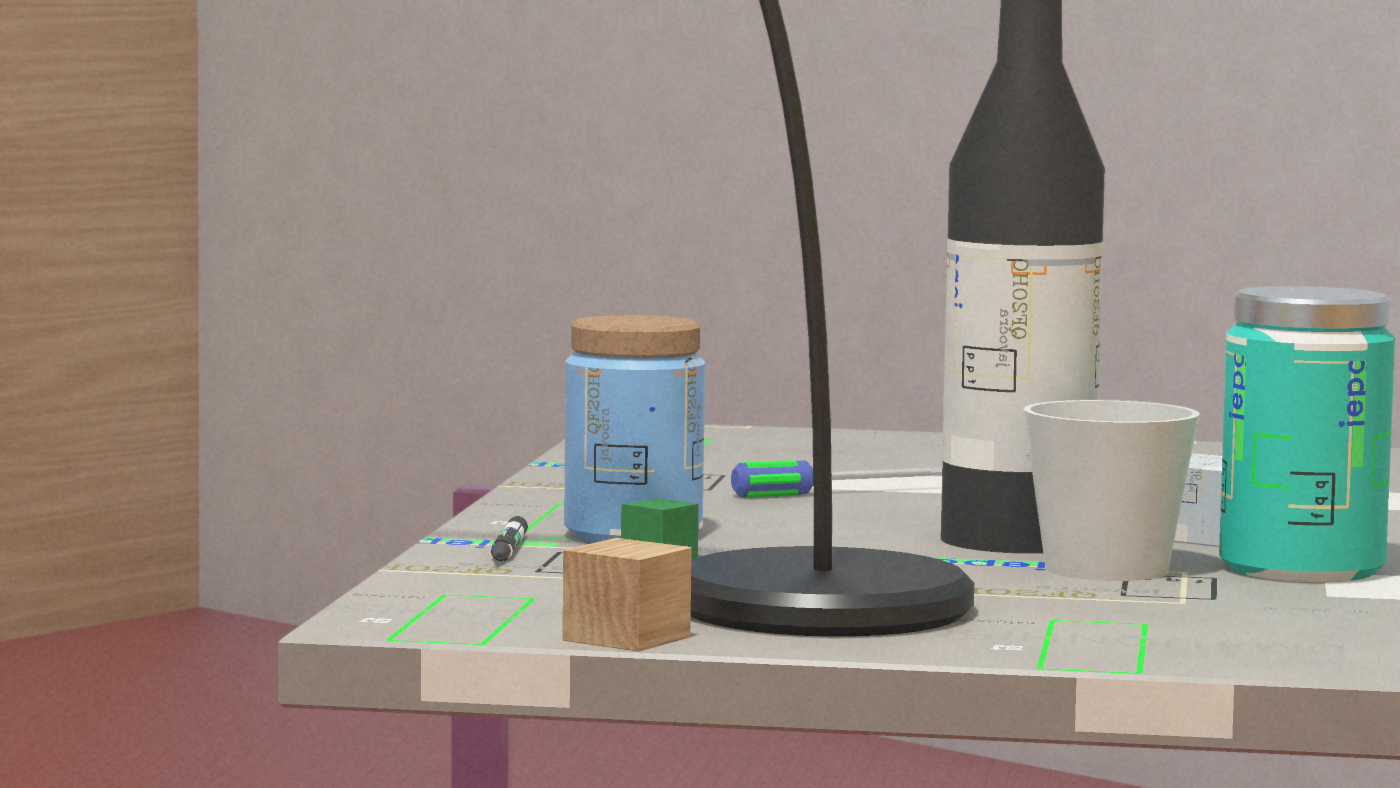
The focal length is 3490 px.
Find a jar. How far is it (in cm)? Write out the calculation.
Position in the image: (1307, 434)
Opposite edges: (1301, 581), (1312, 287)
Span in the image = sqrt((1312 - 1301)^2 + (581 - 287)^2) = 294 px
True span: about 13.7 cm
Depth = focal length * true span / span in the image = 3490 * 13.7 / 294 = 162.6 cm
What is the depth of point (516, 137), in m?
4.907
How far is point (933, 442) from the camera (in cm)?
208.8
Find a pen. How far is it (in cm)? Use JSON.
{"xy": [509, 538], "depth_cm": 166.0}
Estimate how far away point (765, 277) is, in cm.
463.9
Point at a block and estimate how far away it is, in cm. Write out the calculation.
Position in the image: (626, 594)
Opposite edges: (563, 593), (690, 595)
Span in the image = sqrt((690 - 563)^2 + (595 - 593)^2) = 127 px
True span: about 5.4 cm
Depth = focal length * true span / span in the image = 3490 * 5.4 / 127 = 148.4 cm
